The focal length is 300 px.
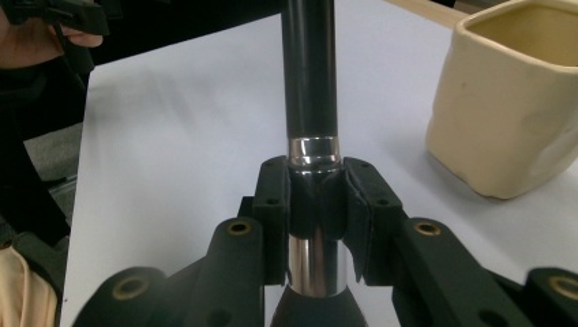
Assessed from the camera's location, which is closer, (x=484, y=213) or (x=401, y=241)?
(x=401, y=241)

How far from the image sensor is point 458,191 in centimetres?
22.9

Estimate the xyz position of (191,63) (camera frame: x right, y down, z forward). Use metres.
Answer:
(-0.146, -0.150, 0.445)

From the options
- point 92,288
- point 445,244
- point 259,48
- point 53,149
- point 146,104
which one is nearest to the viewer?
point 445,244

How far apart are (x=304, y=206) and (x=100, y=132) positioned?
35.6 centimetres

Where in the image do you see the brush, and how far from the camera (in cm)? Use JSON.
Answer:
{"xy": [310, 82], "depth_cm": 7.8}

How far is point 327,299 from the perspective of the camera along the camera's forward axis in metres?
0.09

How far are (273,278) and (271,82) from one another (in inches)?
13.11

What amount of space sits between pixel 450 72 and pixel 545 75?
58 mm

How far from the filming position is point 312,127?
0.08m

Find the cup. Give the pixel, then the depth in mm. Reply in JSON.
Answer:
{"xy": [518, 109], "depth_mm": 164}

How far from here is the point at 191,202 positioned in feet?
0.84

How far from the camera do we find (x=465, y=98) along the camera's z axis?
19.4 centimetres

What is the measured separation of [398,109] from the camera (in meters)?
0.30

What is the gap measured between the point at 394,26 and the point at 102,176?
0.43 meters

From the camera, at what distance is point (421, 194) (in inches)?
9.11

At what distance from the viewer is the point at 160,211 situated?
0.834 ft

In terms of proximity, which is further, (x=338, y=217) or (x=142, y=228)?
(x=142, y=228)

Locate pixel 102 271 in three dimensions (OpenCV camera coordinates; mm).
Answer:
(-139, 82, 220)
